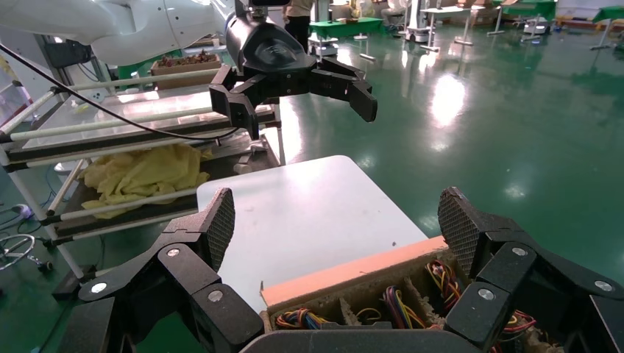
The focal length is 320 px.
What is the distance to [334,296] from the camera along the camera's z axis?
42.1 centimetres

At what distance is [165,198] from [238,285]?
3.009 feet

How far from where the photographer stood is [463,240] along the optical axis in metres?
0.123

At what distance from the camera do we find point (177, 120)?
4.590ft

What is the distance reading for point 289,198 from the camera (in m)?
1.053

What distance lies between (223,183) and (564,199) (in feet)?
7.379

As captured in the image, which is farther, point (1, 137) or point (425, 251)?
point (1, 137)

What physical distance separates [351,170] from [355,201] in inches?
7.58

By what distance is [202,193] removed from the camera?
1.102 meters

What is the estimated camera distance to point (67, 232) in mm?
1417

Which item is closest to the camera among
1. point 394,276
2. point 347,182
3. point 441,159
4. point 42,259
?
point 394,276

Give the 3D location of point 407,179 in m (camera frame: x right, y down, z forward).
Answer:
(0.702, -0.007, 2.424)

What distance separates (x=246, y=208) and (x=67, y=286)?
4.233 ft

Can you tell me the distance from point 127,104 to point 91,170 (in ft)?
1.532

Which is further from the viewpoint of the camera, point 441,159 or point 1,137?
point 441,159

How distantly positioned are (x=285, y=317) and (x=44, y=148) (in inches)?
52.45

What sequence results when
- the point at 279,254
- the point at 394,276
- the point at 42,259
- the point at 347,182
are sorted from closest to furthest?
1. the point at 394,276
2. the point at 279,254
3. the point at 347,182
4. the point at 42,259

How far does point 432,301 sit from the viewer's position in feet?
1.488

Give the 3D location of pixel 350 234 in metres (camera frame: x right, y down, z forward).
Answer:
(0.102, 0.153, 0.904)

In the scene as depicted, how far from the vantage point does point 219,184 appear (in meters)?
1.146

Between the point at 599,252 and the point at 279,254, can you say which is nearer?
the point at 279,254

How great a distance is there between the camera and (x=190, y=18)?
0.410m

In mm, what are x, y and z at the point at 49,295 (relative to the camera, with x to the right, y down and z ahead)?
(-1371, 598, 1646)
